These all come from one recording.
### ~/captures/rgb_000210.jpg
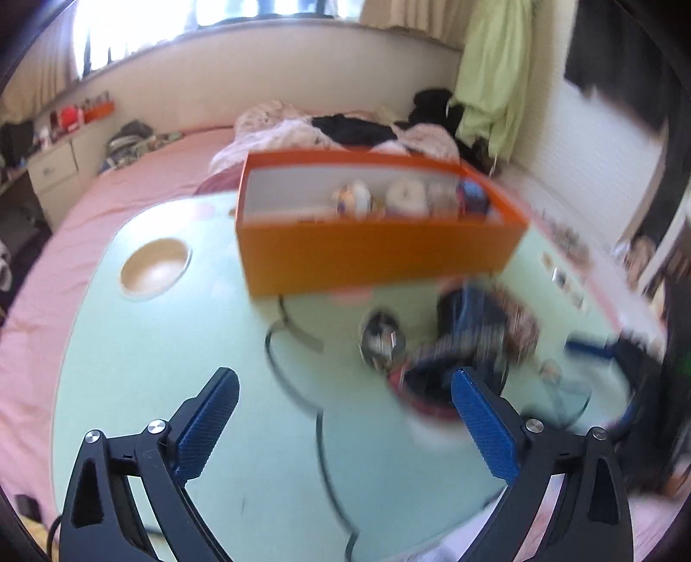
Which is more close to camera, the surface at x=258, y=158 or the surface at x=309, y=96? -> the surface at x=258, y=158
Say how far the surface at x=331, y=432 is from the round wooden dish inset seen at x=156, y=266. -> about 8.1 in
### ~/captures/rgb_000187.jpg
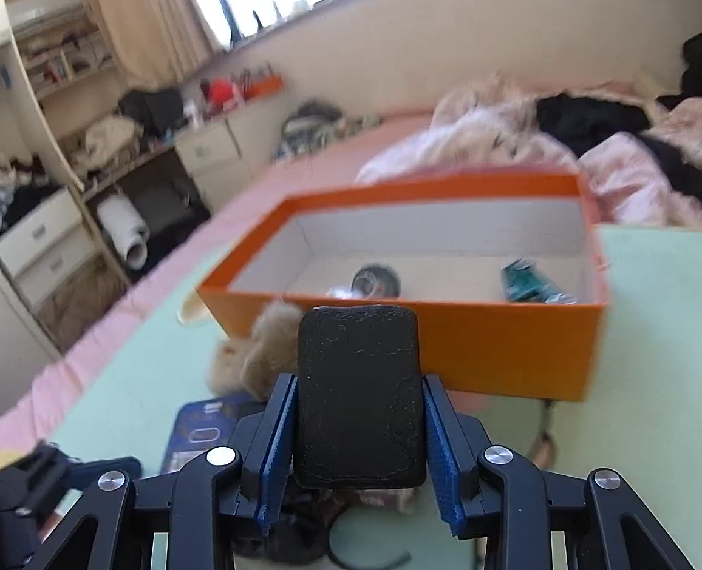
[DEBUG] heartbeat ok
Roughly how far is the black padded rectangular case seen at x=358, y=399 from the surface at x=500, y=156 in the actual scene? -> about 21.1 in
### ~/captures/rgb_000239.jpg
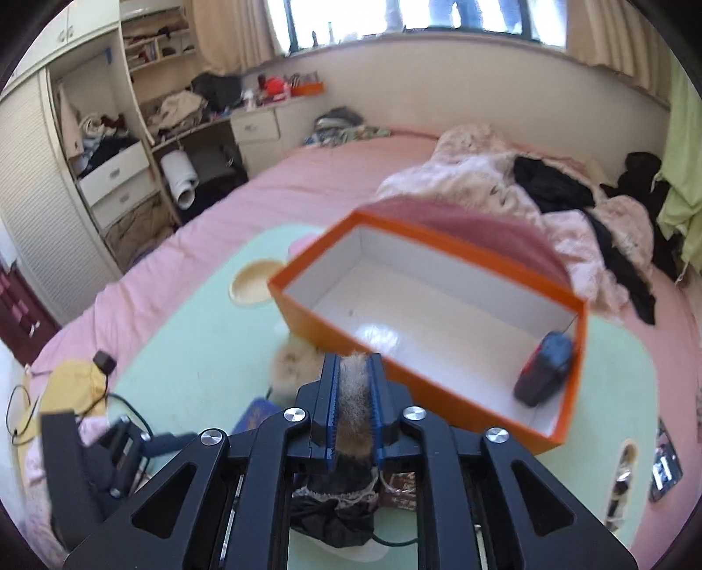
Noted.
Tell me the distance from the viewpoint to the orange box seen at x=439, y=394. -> about 5.5 in
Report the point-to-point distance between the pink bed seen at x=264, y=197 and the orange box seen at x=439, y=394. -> about 36.6 in
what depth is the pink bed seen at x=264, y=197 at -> about 35.4 in
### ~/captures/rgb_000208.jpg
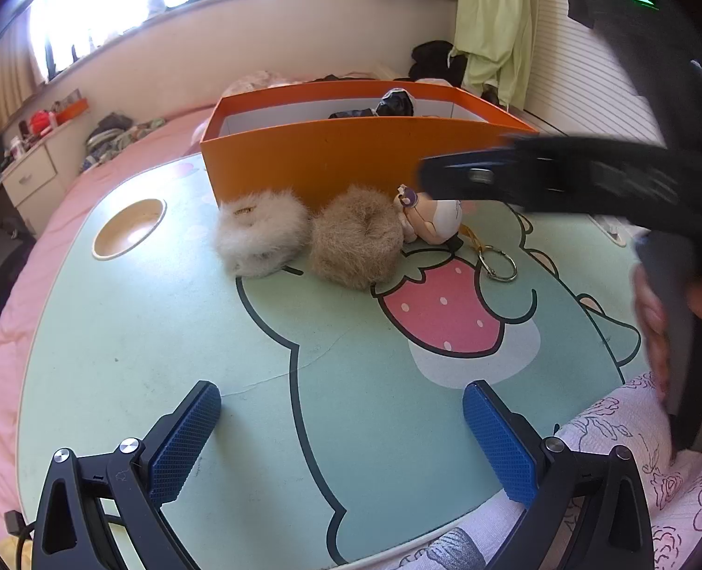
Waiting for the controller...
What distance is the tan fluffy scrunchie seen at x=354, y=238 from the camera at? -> about 5.1 in
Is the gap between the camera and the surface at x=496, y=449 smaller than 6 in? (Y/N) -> Y
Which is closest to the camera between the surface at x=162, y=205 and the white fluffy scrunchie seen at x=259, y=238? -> the white fluffy scrunchie seen at x=259, y=238
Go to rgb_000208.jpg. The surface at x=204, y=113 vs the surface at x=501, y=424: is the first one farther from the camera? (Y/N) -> Y
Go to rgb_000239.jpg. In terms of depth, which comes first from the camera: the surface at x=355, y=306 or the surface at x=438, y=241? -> the surface at x=438, y=241
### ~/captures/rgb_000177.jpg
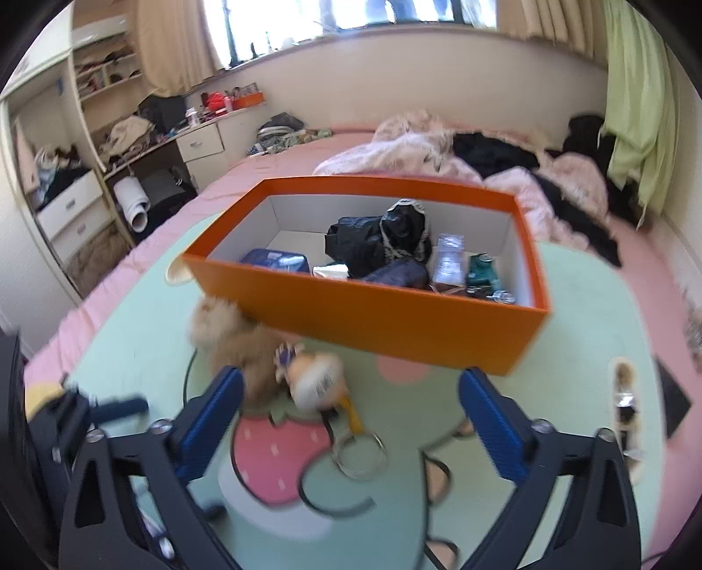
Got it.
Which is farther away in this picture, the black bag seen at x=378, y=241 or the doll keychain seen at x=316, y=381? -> the black bag
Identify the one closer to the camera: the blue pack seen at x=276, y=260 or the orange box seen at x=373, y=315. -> the orange box
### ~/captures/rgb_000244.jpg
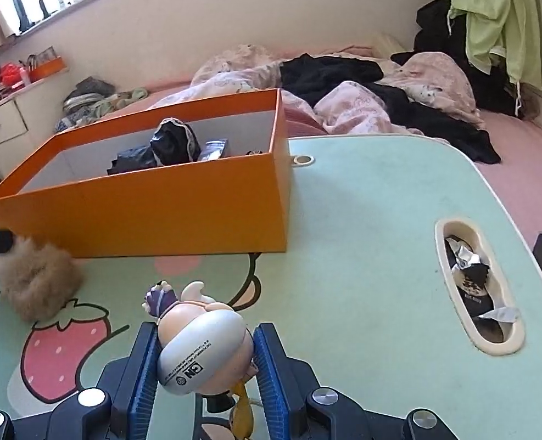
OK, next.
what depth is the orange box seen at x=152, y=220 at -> about 7.7 in
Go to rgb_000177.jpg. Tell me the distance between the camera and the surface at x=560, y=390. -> about 5.2 in
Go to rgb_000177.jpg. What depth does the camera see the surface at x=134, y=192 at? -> about 45.0 in
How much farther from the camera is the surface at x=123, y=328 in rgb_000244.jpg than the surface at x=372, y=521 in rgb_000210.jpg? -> 2.9 in
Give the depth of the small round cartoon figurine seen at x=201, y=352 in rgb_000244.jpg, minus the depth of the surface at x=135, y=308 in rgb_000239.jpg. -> -18.5 in
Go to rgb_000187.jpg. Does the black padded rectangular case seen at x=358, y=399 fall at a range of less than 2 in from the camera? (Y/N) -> N
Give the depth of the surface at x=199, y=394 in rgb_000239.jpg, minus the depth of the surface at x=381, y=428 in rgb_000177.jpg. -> 2.9 in
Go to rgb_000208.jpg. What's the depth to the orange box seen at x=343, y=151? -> about 5.8 in
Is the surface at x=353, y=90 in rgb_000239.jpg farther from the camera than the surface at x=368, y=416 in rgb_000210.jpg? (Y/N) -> Y
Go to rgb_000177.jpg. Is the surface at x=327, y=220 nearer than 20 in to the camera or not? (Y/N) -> Y
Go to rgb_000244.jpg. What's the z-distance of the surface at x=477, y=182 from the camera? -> about 9.6 in
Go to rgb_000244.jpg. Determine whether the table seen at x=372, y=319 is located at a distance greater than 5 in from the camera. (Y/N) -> Y
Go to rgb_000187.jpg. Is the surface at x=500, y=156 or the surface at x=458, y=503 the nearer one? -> the surface at x=458, y=503
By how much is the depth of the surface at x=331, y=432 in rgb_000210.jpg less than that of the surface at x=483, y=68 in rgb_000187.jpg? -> 37.9 in
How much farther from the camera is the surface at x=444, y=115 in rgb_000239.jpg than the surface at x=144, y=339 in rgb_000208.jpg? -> 35.4 in
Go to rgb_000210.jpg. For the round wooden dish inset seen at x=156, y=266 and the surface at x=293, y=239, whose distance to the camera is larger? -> the round wooden dish inset seen at x=156, y=266
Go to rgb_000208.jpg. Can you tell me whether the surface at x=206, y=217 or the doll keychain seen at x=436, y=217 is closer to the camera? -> the doll keychain seen at x=436, y=217
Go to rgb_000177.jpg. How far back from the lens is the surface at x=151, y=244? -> about 29.6 in
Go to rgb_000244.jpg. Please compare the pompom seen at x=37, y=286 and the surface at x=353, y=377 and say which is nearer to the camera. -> the surface at x=353, y=377
